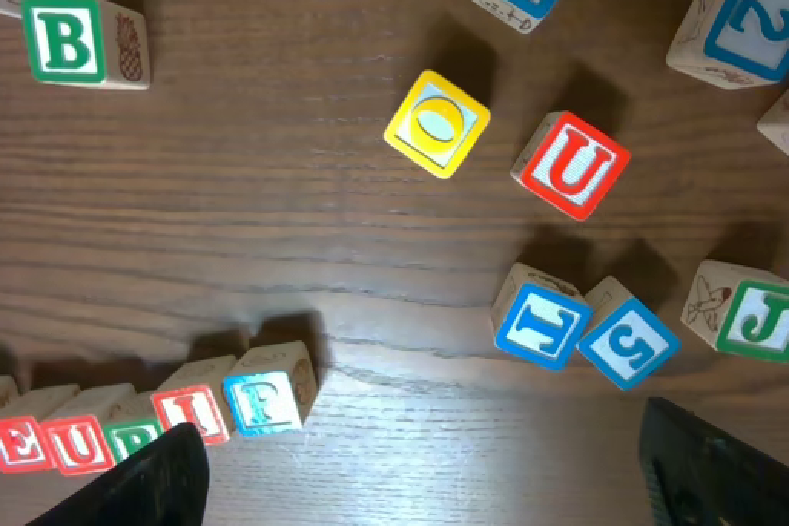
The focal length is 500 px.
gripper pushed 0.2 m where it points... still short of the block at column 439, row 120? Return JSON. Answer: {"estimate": false}
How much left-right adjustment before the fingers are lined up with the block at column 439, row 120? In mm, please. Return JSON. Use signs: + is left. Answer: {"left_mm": -11}
